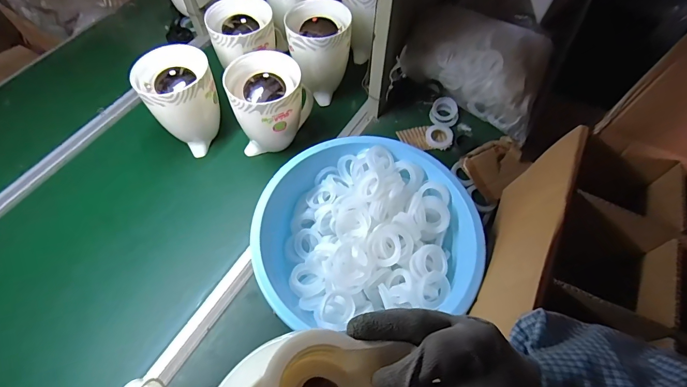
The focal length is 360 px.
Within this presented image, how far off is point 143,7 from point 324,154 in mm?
931

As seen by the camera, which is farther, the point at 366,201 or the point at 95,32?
the point at 95,32

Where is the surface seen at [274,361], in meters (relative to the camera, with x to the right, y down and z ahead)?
(-0.043, 0.105, 0.223)

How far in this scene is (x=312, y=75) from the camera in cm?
83.8

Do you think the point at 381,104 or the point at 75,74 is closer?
the point at 381,104

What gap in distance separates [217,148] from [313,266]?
1.318 ft

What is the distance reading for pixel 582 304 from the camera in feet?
1.342

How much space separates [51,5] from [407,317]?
2035 millimetres

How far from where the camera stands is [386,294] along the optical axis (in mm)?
574

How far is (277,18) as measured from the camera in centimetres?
89.0

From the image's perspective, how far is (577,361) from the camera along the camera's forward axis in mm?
281

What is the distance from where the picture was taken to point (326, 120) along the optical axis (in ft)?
2.989

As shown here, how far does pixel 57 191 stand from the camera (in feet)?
2.382

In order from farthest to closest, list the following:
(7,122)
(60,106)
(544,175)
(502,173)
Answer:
(60,106) → (7,122) → (502,173) → (544,175)

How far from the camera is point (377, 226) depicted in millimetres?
620

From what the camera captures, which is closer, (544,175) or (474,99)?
(544,175)

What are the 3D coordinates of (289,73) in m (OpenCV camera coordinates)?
(-0.112, -0.248, 0.723)

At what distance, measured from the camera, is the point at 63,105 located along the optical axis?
1022 mm

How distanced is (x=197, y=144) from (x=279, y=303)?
1.550 ft

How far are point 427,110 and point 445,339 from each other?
0.719 m

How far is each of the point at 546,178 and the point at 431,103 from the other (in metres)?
0.367

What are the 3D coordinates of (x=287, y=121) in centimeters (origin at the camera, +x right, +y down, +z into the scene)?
(-11.5, -14.7, 72.1)

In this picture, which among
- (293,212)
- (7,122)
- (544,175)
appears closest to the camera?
(544,175)
